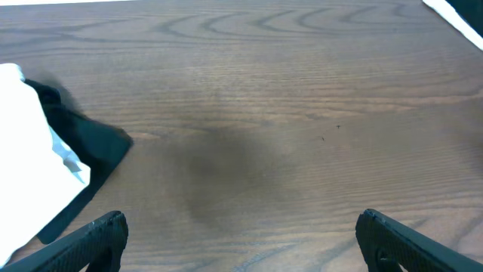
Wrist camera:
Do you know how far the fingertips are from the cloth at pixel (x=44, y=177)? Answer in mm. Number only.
254

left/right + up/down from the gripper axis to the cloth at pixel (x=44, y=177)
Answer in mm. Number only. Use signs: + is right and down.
[-204, 75]

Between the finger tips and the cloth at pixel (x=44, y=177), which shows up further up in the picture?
the cloth at pixel (x=44, y=177)

